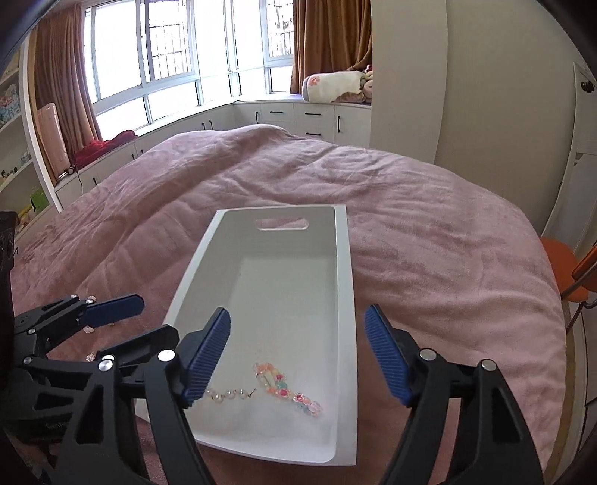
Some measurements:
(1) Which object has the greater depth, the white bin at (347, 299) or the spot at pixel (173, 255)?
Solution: The spot at pixel (173, 255)
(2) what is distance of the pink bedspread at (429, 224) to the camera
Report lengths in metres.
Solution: ~0.397 metres
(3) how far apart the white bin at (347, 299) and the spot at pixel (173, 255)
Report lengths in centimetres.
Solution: ~33.1 centimetres
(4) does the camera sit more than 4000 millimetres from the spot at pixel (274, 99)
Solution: No
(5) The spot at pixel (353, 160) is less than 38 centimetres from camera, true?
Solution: No
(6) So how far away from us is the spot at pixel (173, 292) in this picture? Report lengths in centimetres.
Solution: ~32.3 centimetres
